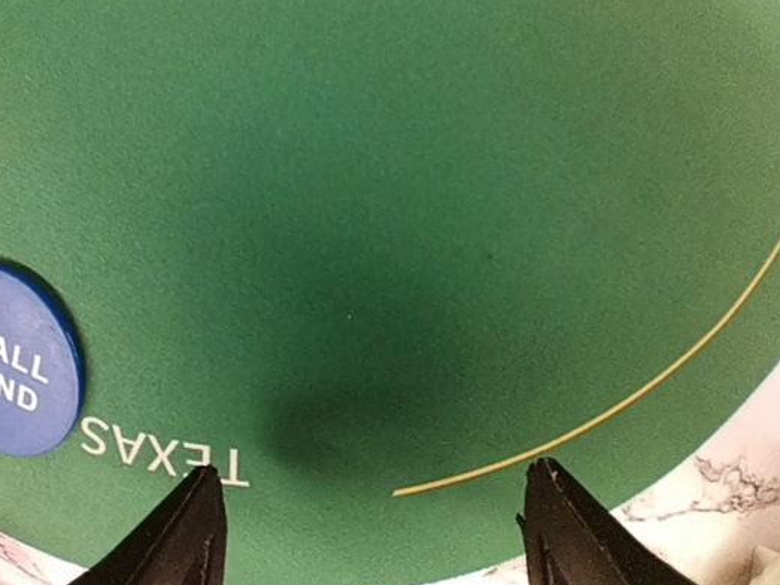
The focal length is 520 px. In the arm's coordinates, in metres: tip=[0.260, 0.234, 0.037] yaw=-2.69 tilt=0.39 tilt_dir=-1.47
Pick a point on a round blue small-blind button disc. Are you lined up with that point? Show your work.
Round blue small-blind button disc: pixel (0, 357)
Where the gripper would land: (362, 444)
Error right in the picture ≈ -0.087 m
Error up in the picture ≈ 0.023 m
Picture right, in the arm's axes = (cos(yaw), sin(yaw)) = (cos(-2.69), sin(-2.69)) = (-0.900, -0.436)
Picture up, in the arm's axes = (-sin(yaw), cos(yaw)) = (0.436, -0.900)
Move = error right · picture right + error up · picture up = -0.087 · (-0.900, -0.436) + 0.023 · (0.436, -0.900) = (0.088, 0.017) m
Goal = tip + move = (0.260, 0.234) + (0.088, 0.017) = (0.348, 0.251) m
Distance to move = √(0.088² + 0.017²) = 0.090 m
Lined up (within 0.02 m)? 0.090 ≥ 0.02, so no
